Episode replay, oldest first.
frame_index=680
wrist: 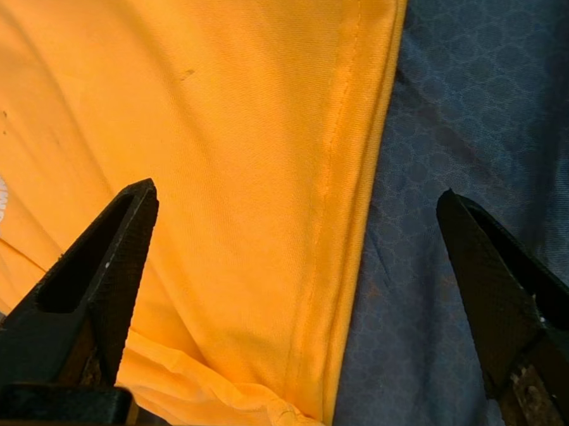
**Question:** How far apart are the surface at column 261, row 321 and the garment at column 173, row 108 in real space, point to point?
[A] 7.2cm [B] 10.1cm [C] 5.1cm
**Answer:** B

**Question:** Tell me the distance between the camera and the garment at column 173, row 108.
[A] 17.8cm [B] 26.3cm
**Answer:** A

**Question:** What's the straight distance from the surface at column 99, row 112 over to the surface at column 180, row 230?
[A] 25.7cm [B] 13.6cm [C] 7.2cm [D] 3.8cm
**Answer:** C

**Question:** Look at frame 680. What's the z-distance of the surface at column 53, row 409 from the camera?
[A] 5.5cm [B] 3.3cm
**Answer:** A

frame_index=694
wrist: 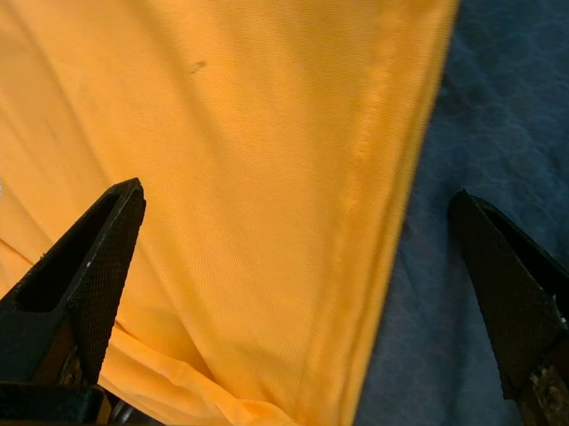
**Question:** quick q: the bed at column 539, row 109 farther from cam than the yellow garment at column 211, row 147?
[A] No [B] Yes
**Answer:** A

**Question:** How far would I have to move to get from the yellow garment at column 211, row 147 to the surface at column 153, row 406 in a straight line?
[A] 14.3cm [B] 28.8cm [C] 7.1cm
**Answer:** A

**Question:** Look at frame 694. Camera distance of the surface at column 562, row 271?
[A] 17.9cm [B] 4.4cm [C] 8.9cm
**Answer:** C

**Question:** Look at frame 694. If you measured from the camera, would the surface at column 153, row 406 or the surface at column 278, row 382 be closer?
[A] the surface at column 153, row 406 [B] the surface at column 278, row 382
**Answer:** B

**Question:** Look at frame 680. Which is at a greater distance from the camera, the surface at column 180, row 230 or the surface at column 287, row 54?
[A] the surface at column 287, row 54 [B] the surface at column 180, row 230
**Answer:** B

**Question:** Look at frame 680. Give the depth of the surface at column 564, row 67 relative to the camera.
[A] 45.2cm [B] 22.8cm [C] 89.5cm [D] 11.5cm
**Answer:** D

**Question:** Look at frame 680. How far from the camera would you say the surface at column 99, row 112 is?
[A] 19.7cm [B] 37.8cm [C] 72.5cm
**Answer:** A

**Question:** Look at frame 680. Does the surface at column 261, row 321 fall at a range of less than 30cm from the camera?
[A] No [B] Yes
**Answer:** B

